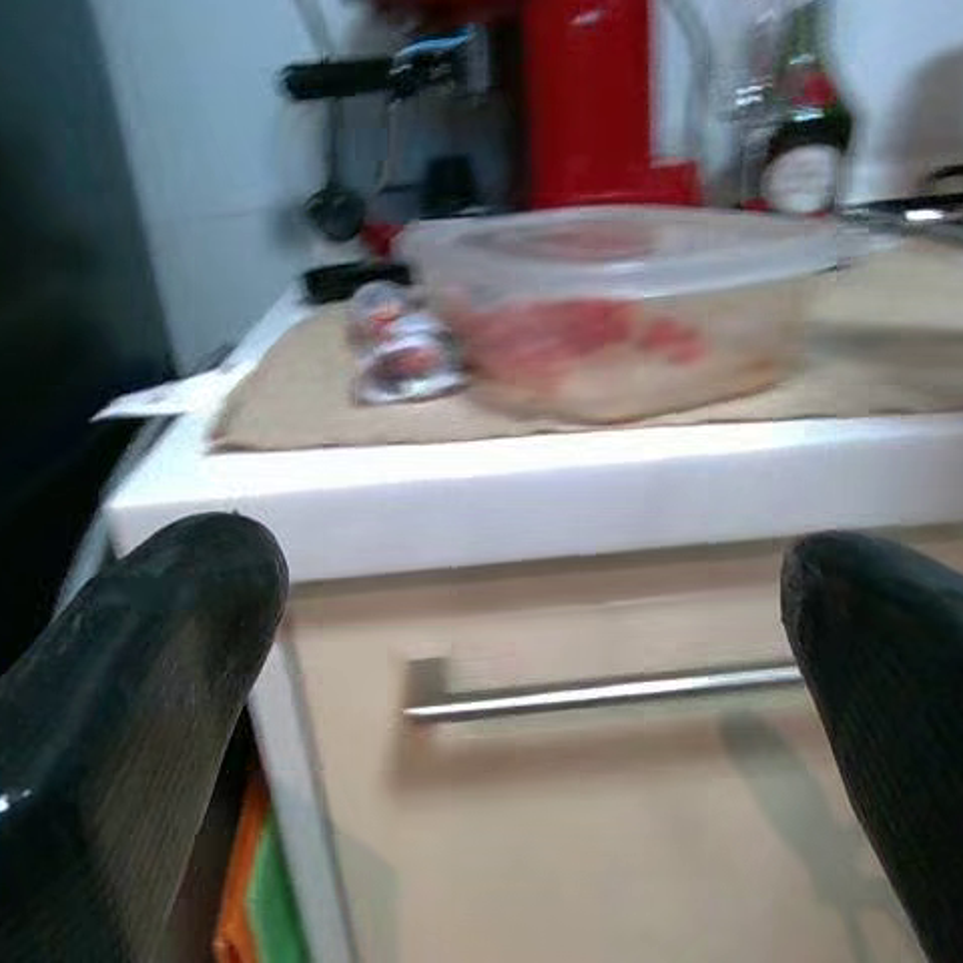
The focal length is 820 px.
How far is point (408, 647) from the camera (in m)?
0.30
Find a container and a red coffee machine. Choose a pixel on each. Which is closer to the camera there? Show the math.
Container: pixel (586, 311), depth ~ 26.3 cm
Red coffee machine: pixel (494, 41), depth ~ 59.5 cm
Compare the depths: 26.3 < 59.5
Answer: container
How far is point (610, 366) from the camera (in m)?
0.28
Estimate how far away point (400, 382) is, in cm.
33.4
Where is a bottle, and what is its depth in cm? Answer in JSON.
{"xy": [801, 179], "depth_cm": 67.6}
